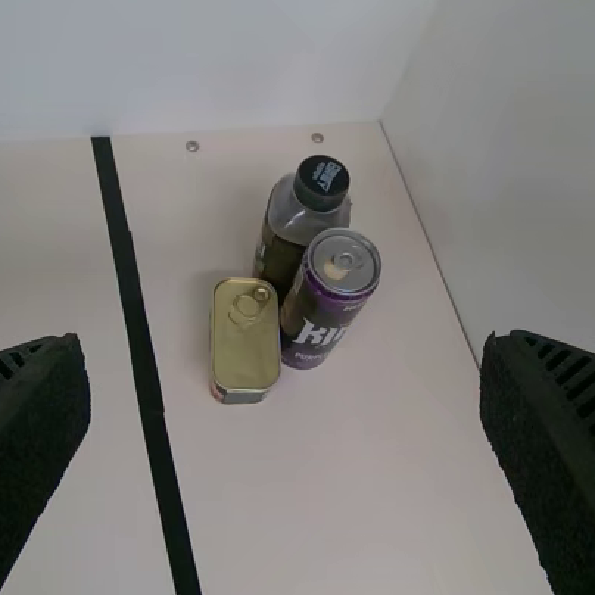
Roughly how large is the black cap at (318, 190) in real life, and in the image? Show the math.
Actual size ~ 4.1 cm
Endpoints: (312, 209), (329, 158)
Size in the image = sqrt((329 - 312)**2 + (209 - 158)**2) = 54 px
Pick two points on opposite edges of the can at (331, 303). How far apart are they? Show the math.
Actual size ~ 5.0 cm
Endpoints: (293, 284), (355, 315)
Size in the image = sqrt((355 - 293)**2 + (315 - 284)**2) = 69 px
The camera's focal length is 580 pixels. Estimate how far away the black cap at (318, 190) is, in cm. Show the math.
Depth = focal length * actual size / size in the image = 580 * 4.1 / 54 = 44.0 cm
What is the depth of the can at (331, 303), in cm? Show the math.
Depth = focal length * actual size / size in the image = 580 * 5.0 / 69 = 42.0 cm
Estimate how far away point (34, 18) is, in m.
0.45
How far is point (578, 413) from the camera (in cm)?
8.7
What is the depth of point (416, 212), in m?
0.64
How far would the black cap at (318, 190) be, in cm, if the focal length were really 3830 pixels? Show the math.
Depth = focal length * actual size / size in the image = 3830 * 4.1 / 54 = 290.8 cm
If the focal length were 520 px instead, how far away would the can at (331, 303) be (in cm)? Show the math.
Depth = focal length * actual size / size in the image = 520 * 5.0 / 69 = 37.7 cm
